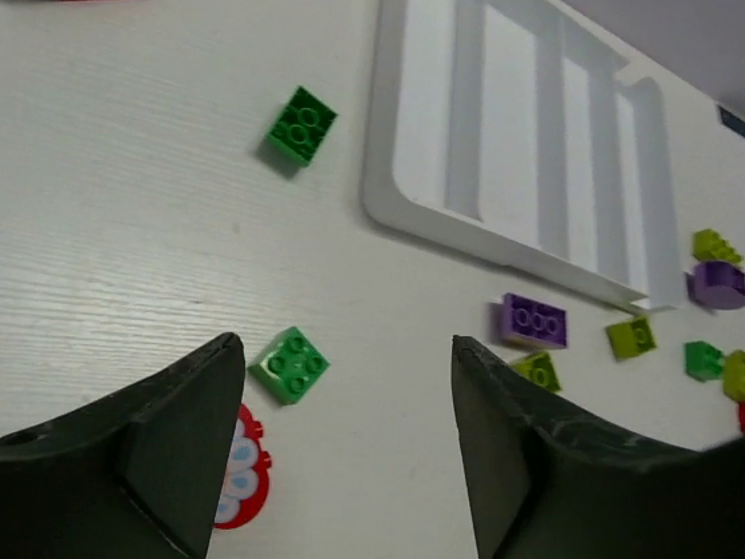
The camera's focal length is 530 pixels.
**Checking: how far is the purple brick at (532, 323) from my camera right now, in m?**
Around 0.397 m.

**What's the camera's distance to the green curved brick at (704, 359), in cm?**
Around 51.8 cm.

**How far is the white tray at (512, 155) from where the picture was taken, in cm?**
Around 46.1 cm.

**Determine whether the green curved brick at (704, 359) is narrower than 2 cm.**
Nope.

